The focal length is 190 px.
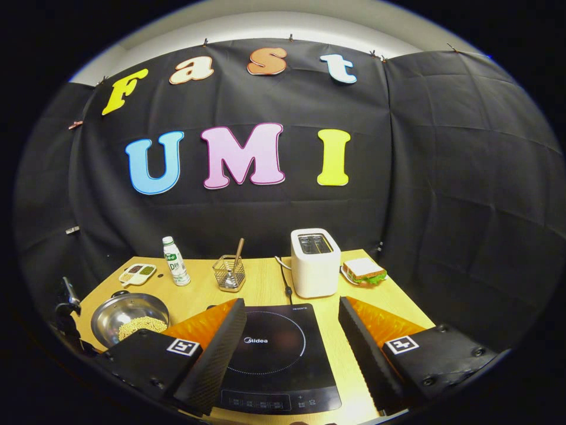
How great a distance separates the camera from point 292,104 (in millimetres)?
819

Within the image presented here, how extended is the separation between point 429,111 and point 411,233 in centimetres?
81.4

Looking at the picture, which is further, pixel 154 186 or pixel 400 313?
pixel 154 186

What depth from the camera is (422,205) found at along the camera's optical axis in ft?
2.735

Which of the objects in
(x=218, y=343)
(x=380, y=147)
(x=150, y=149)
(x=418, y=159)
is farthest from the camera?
(x=380, y=147)

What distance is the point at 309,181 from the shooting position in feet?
3.017

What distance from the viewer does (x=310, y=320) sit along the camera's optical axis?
366 millimetres

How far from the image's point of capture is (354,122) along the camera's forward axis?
891mm

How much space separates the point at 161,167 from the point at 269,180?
1.802ft

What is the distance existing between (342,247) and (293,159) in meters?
0.614

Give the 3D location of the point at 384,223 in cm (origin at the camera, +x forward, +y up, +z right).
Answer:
(106.8, -7.4, 63.0)

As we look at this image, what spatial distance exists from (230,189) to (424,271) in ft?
3.770

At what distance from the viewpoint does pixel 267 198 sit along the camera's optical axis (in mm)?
906

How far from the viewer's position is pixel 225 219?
899mm

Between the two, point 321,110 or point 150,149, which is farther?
point 321,110

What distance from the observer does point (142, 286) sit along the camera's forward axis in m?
0.550

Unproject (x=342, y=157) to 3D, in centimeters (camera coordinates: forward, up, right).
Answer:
(92.0, 32.8, 30.5)
